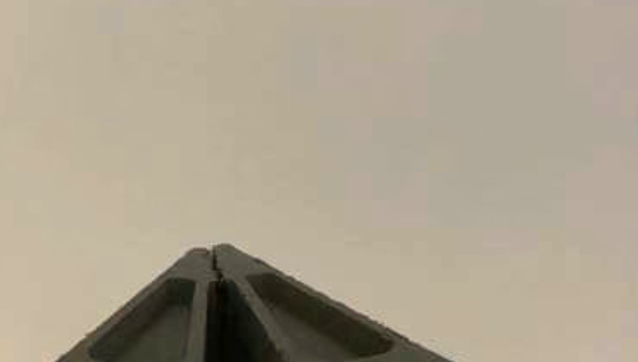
the point at column 185, row 152 depth: 18.9 in
farther of the point at column 509, row 312 and the point at column 140, row 185: the point at column 509, row 312
distance between the point at column 216, row 230 and the point at column 287, row 61: 4.9 in
the point at column 519, row 187 camera depth: 20.8 in
